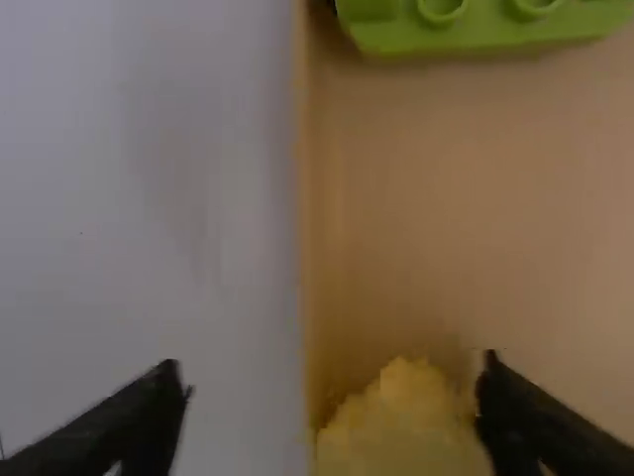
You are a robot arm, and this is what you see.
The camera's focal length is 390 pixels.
the spot at pixel 285,46 camera range	0.101 m.
Euclidean the spot at pixel 167,404–the spot at pixel 241,235	0.049 m.
the spot at pixel 223,129 camera depth	0.109 m.
